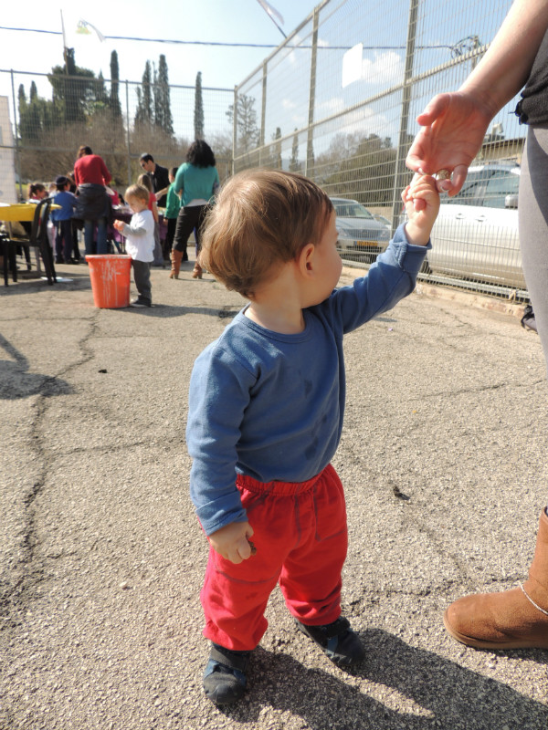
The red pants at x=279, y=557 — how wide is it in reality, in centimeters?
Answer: 21.2 cm or so.
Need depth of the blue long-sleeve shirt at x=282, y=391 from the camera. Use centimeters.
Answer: 97.0 cm or so.
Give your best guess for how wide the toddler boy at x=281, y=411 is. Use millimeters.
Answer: roughly 203 mm
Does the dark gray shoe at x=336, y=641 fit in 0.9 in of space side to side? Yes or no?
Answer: No.
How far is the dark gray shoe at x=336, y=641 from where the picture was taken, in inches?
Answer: 41.8 in or so.
